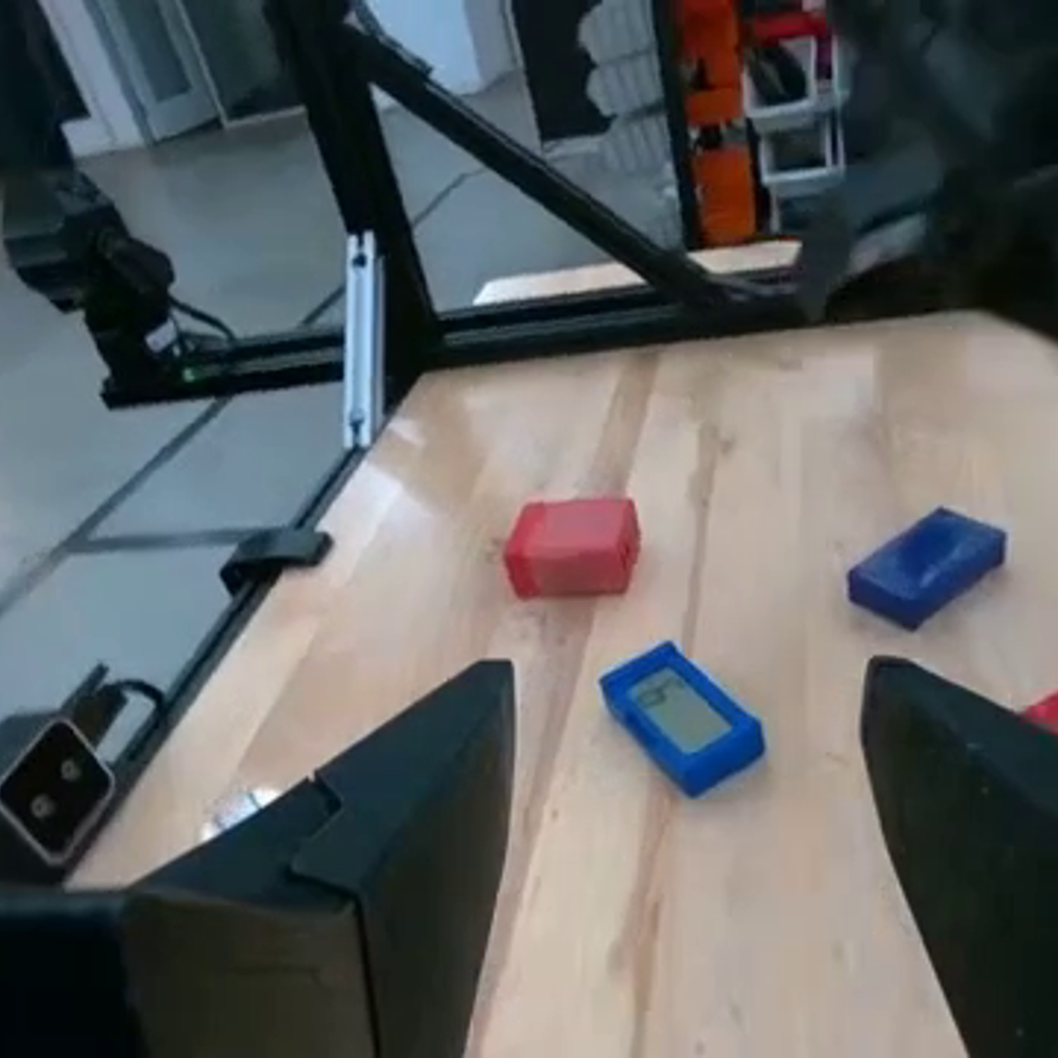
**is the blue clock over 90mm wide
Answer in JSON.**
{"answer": false}

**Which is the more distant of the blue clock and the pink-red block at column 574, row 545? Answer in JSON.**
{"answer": "pink-red block"}

